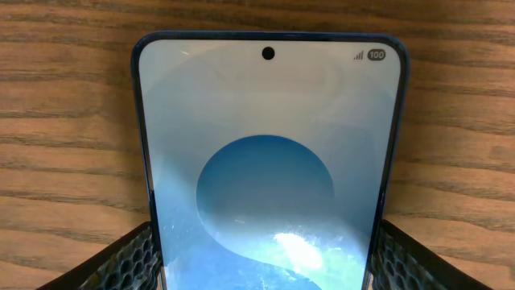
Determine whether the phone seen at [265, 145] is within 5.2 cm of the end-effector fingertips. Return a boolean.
True
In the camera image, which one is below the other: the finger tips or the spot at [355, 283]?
The spot at [355, 283]
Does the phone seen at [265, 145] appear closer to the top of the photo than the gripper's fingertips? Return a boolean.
True
